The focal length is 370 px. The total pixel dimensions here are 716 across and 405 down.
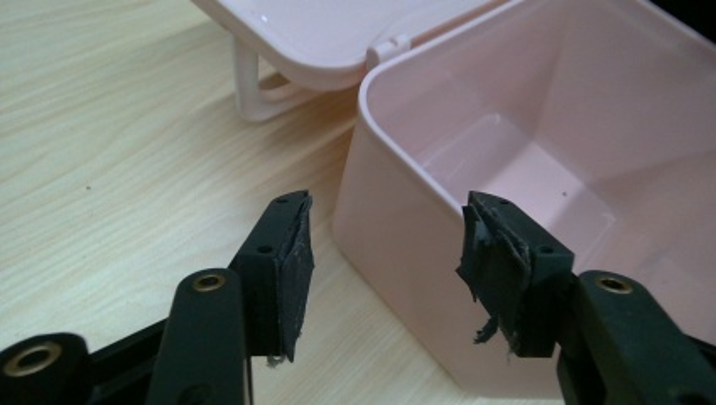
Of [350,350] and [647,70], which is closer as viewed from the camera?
[350,350]

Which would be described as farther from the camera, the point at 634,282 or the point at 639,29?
the point at 639,29

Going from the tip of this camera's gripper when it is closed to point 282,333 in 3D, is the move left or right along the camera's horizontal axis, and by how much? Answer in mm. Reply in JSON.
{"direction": "left", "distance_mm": 25}

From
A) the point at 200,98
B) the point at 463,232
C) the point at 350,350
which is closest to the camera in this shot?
the point at 463,232

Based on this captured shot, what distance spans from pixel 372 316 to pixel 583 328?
0.172 m

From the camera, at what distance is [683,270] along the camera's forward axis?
0.279 meters

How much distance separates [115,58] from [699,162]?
1.408ft

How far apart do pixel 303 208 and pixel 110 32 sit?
0.313m

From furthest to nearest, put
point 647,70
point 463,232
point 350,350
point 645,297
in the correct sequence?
point 647,70 → point 350,350 → point 463,232 → point 645,297

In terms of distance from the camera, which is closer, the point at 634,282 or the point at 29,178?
the point at 634,282

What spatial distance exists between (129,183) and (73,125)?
0.207 ft

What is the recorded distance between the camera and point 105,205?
0.754ft

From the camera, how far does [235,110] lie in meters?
0.284

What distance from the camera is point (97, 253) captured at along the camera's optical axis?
215mm

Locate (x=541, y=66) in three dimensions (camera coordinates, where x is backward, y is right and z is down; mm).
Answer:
(-282, 142, -106)

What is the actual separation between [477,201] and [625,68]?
9.04 inches

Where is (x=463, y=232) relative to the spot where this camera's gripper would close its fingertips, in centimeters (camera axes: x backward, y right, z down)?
(0.3, 2.2, 0.1)

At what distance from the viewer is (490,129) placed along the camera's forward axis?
12.67 inches

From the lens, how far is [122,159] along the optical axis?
0.809ft

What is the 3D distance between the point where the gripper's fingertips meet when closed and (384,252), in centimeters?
7.9

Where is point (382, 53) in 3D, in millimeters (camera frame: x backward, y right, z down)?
(-151, 10, -62)

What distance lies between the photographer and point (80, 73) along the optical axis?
10.78 inches

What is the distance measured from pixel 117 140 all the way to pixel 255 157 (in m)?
0.094

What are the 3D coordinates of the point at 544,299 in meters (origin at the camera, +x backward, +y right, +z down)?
(-0.075, 0.038, 0.020)

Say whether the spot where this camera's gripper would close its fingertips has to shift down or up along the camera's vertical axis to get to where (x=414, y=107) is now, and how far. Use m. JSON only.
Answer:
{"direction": "up", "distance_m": 0.061}

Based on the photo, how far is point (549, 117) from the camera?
0.304m

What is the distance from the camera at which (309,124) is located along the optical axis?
11.49 inches
